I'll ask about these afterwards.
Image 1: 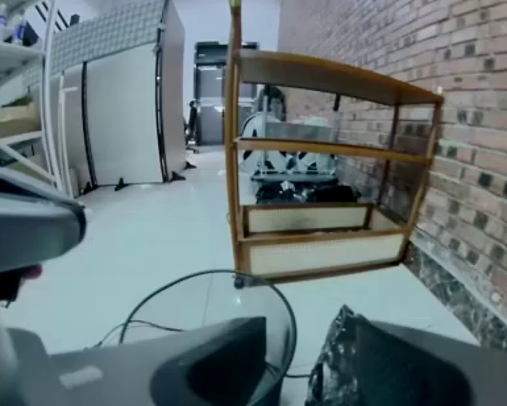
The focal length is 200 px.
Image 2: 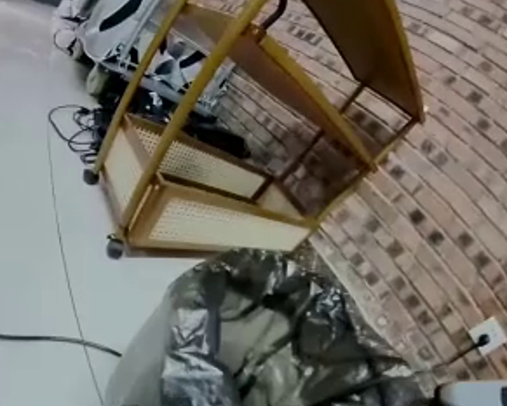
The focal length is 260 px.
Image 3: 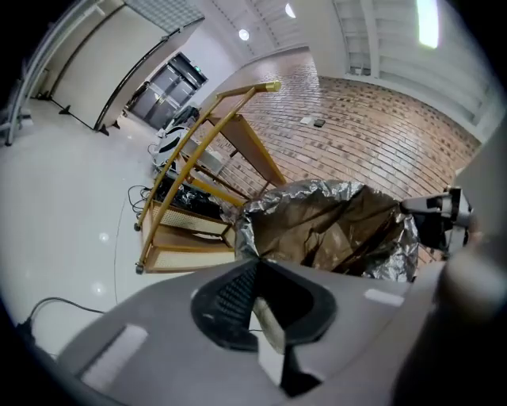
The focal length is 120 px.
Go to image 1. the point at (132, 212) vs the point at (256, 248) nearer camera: The point at (256, 248)
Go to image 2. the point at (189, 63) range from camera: 1.231 m
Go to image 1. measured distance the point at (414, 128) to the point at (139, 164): 2.235 m
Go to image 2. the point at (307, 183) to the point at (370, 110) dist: 0.352 m
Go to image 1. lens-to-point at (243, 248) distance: 0.581 m
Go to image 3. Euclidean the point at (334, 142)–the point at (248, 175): 0.824 m
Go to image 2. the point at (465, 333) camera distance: 0.608 m
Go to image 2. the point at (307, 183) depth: 1.047 m
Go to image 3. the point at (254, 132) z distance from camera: 0.333 m
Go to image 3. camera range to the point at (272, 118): 1.284 m
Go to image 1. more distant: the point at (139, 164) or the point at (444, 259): The point at (139, 164)
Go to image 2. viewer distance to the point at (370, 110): 0.951 m
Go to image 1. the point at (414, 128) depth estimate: 0.627 m
